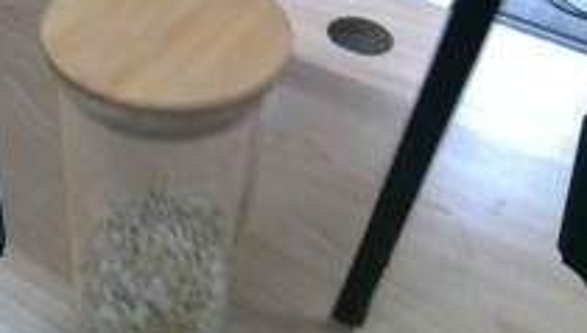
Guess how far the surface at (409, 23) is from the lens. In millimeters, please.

Around 477 millimeters.

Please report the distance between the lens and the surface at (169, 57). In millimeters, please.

I'd say 149 millimeters.

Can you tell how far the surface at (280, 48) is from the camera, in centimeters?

16.0 centimeters, roughly.

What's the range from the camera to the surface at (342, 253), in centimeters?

The surface at (342, 253) sits about 31.5 centimeters away.

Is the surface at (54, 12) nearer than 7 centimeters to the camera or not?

No

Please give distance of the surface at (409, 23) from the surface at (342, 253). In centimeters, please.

About 23.3 centimeters.

